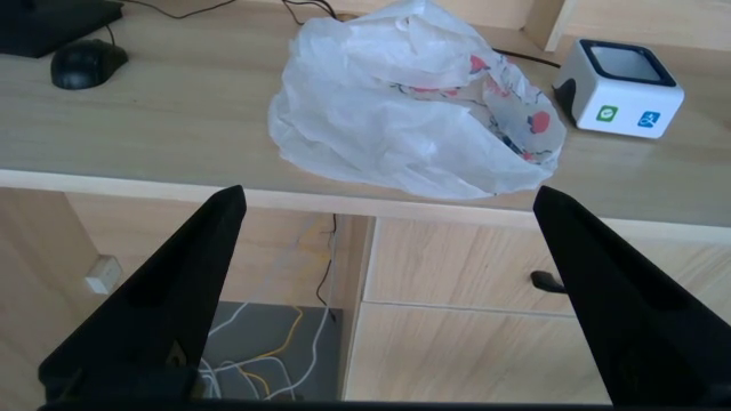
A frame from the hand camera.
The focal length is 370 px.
Checking: how far is the bag at 412,103 from my camera right now? Give it in millimetres. Say it as you would aloud.
Answer:
Two hundred thirty-nine millimetres.
In terms of depth, which comes first from the camera: the scanner at 623,85 or the spot at pixel 143,250?
Answer:
The scanner at 623,85.
How far is the scanner at 623,85 located from the bag at 412,103? Give it in millimetres. Say it as you would aloud.
Answer:
Three hundred eleven millimetres.
the depth at the spot at pixel 616,164? Give it in millimetres. Say it as you would aloud.
Answer:
Three hundred ninety-four millimetres.
